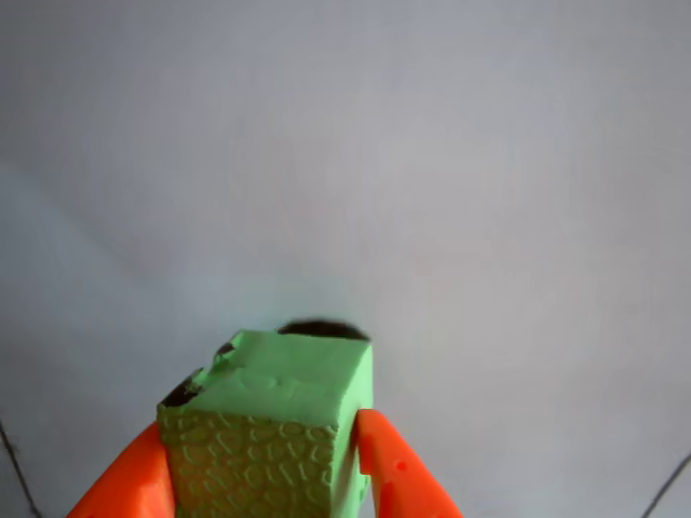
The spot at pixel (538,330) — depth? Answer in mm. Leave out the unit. 87
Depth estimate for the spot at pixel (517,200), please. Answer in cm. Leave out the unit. 7.7
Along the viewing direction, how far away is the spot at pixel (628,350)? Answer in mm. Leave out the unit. 87
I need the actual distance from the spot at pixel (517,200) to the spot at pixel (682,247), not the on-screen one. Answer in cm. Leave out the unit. 3.6
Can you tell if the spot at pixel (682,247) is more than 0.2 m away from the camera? No.
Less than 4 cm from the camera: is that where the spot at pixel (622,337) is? No.
